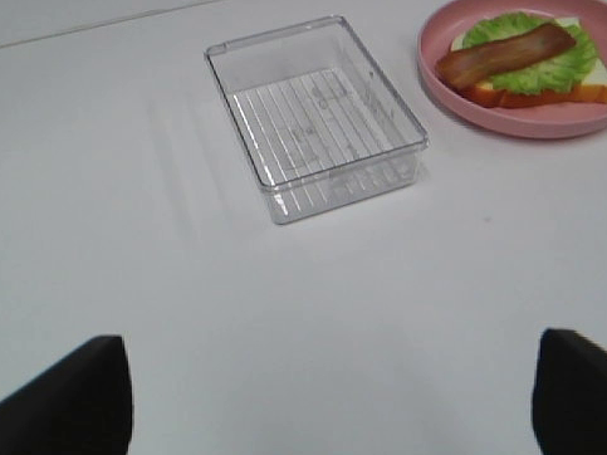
Q1. Estimate the distance from the camera to the spot at <52, 434>. (Unit: meters) Round it. Answer in JSON.
A1. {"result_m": 0.09}

Q2. Estimate the distance from the camera to the spot at <48, 25>. (Unit: meters) Round it. Answer in JSON.
A2. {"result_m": 0.67}

Q3. Estimate the distance from the camera to the spot at <135, 202>. (Unit: meters) Round it. Answer in JSON.
A3. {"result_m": 0.50}

